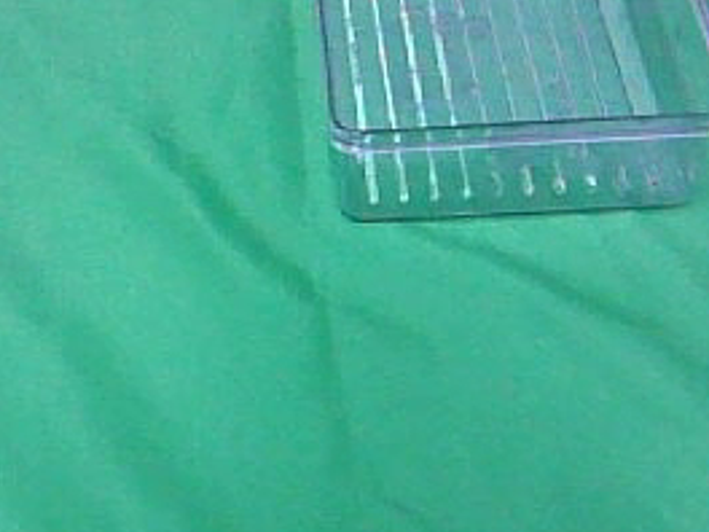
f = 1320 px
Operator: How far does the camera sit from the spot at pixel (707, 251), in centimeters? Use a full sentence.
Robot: The spot at pixel (707, 251) lies at roughly 45.8 cm from the camera.
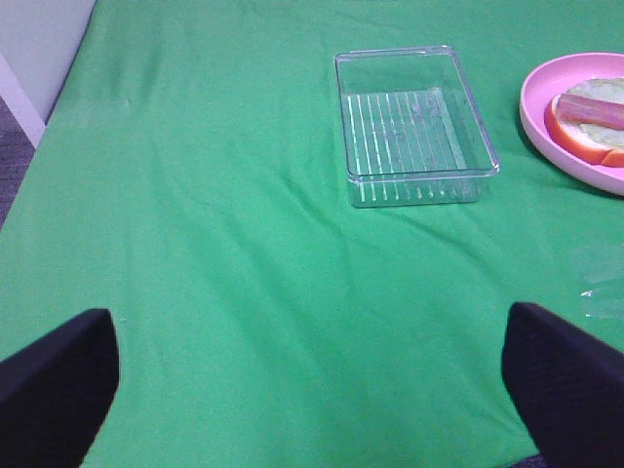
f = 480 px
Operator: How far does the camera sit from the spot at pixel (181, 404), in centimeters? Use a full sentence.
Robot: The spot at pixel (181, 404) lies at roughly 34.6 cm from the camera.
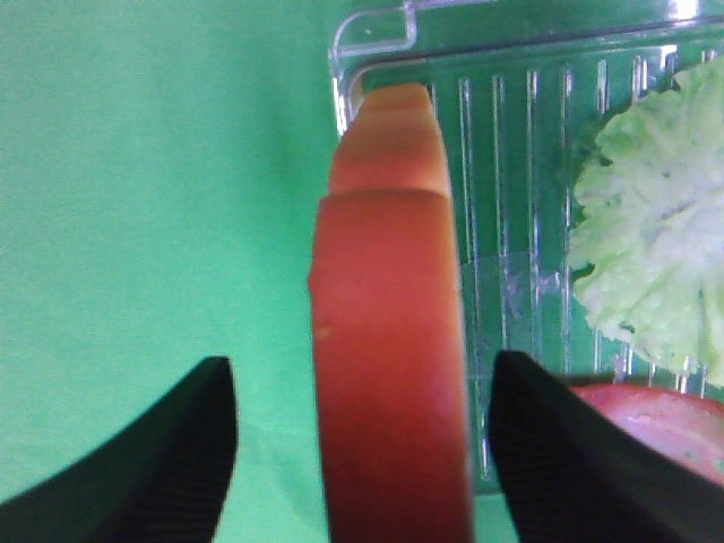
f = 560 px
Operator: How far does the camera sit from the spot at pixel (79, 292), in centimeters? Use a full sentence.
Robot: The spot at pixel (79, 292) lies at roughly 20.9 cm from the camera.
